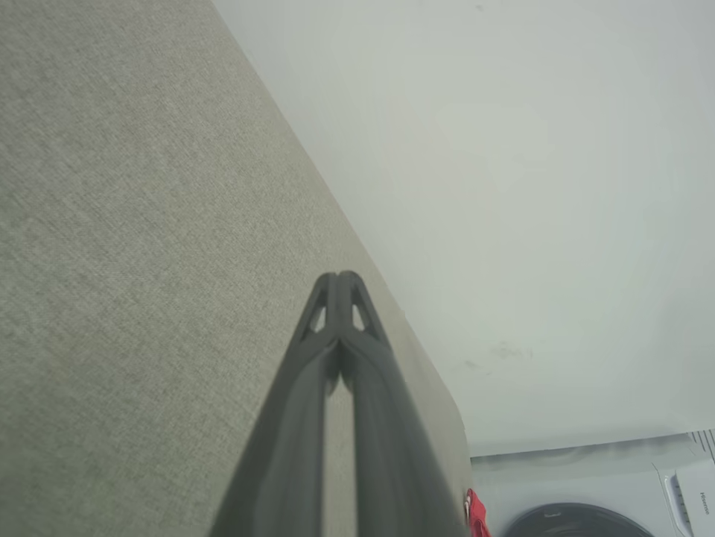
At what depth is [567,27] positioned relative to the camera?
0.49 metres

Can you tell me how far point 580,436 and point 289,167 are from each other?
1.24 metres

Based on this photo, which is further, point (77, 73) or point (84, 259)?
point (77, 73)

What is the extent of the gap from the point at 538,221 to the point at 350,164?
0.37 metres

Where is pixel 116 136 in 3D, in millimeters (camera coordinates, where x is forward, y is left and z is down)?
(193, 131, -72)

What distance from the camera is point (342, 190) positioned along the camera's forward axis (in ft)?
2.23

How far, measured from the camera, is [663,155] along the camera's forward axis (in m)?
0.59

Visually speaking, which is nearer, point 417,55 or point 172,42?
point 172,42

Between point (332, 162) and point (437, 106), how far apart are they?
0.652ft

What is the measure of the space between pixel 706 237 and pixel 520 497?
87.6cm

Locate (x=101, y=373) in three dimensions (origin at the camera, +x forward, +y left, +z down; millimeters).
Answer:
(157, 111, 46)

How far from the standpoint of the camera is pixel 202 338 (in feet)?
0.68

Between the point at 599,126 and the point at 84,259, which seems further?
the point at 599,126

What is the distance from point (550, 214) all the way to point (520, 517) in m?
0.92

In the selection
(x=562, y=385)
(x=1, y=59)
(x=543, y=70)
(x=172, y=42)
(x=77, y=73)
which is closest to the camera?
(x=1, y=59)

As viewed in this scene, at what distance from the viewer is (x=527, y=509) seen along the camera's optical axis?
1073 mm

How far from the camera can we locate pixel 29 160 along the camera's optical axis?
150mm

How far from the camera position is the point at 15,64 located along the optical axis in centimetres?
15.5

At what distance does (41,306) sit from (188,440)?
0.306ft

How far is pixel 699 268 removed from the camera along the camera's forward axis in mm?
719

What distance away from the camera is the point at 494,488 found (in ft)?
3.77

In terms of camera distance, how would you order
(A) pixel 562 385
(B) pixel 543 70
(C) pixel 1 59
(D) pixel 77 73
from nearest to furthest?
(C) pixel 1 59 < (D) pixel 77 73 < (B) pixel 543 70 < (A) pixel 562 385

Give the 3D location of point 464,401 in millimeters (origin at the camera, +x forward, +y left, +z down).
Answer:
(1064, -306, 382)
